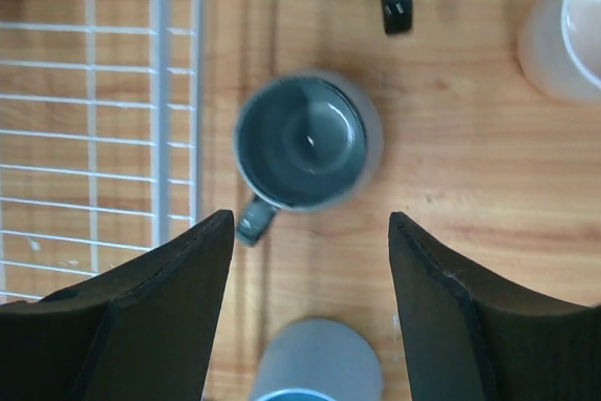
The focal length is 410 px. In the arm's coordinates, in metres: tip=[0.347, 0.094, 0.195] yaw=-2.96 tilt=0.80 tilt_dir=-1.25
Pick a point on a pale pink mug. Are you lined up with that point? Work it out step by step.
Pale pink mug: at (598, 20)
Spot straight below the gripper: (338, 190)
Gap right in the image ≈ 0.176 m
Gap up in the image ≈ 0.114 m
Image right, in the arm's axes = (cos(yaw), sin(yaw)) = (cos(-2.96), sin(-2.96)) = (-0.984, -0.181)
Image up, in the arm's axes = (-sin(yaw), cos(yaw)) = (0.181, -0.984)
Move = gap right × image right + gap up × image up = 0.176 × (-0.984, -0.181) + 0.114 × (0.181, -0.984) = (-0.153, -0.144) m
Target = tip + move = (0.347, 0.094) + (-0.153, -0.144) = (0.194, -0.050) m
Distance to move = √((-0.153)² + (-0.144)²) = 0.210 m
Lined up (within 0.02 m)? 0.210 ≥ 0.02, so no
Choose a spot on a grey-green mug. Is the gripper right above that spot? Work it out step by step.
Grey-green mug: at (304, 143)
Spot straight below the gripper: (338, 190)
Gap right in the image ≈ -0.036 m
Gap up in the image ≈ 0.028 m
Image right, in the arm's axes = (cos(yaw), sin(yaw)) = (cos(-2.96), sin(-2.96)) = (-0.984, -0.181)
Image up, in the arm's axes = (-sin(yaw), cos(yaw)) = (0.181, -0.984)
Move = gap right × image right + gap up × image up = -0.036 × (-0.984, -0.181) + 0.028 × (0.181, -0.984) = (0.040, -0.021) m
Target = tip + move = (0.347, 0.094) + (0.040, -0.021) = (0.387, 0.073) m
Distance to move = √(0.040² + (-0.021)²) = 0.045 m
Lined up (within 0.02 m)? 0.045 ≥ 0.02, so no
